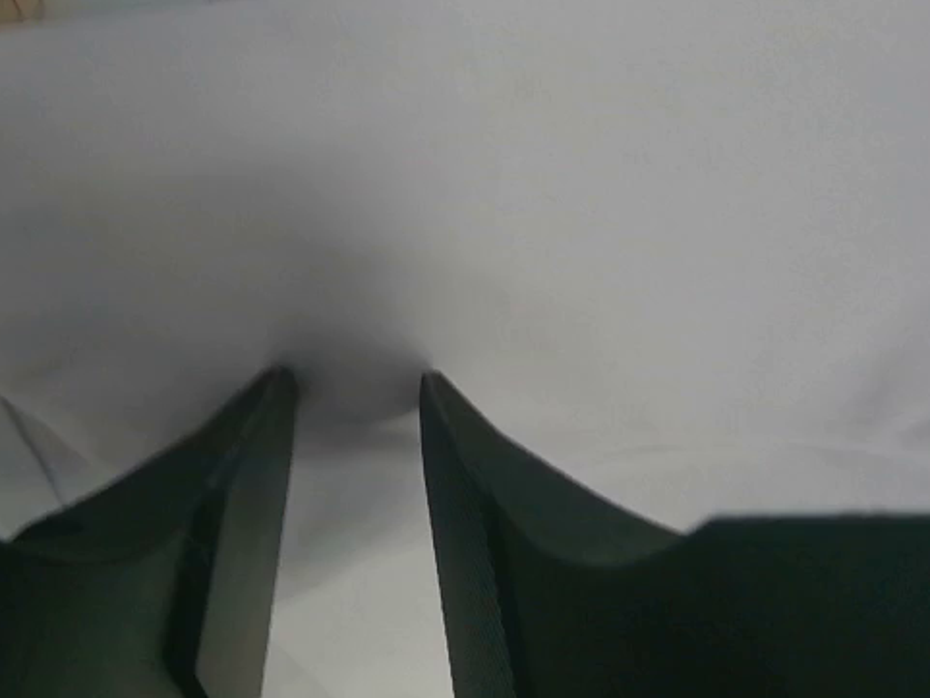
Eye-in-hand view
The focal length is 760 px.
**Question:** hmm, the white cloth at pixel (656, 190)... left of my hand or right? Tell me briefly.
**Answer:** My answer: right.

**Question:** If the end effector travels 40mm straight along where it's pointed, does it stop short of the white cloth? Write 1 for yes and 0 for no.
**Answer:** 0

